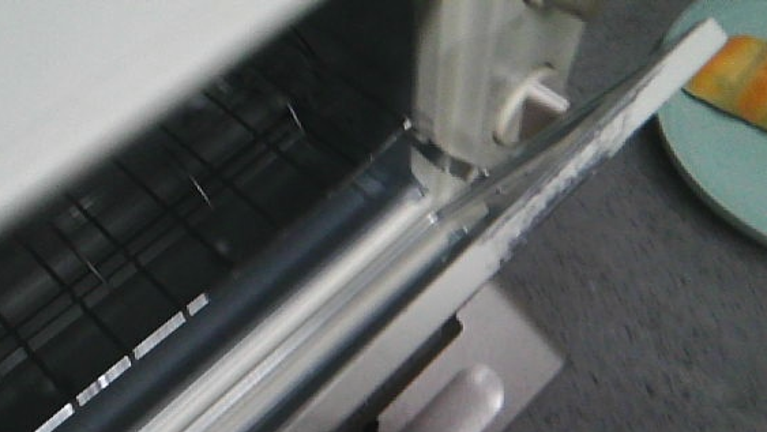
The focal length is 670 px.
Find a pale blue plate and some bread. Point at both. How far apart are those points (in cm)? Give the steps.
Pale blue plate: at (728, 157), depth ~ 33.6 cm
Bread: at (737, 82), depth ~ 34.1 cm
Gap across the image ~ 4.0 cm
Depth gap = 34.1 - 33.6 = 0.5 cm
Straight-line distance = sqrt(gap across the image**2 + depth gap**2) = sqrt(4.0**2 + 0.5**2) = 4.0 cm
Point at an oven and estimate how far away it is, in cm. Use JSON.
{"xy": [126, 384], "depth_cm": 29.0}
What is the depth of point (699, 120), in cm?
34.6
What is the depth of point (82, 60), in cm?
13.5
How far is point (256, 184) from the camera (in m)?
0.34
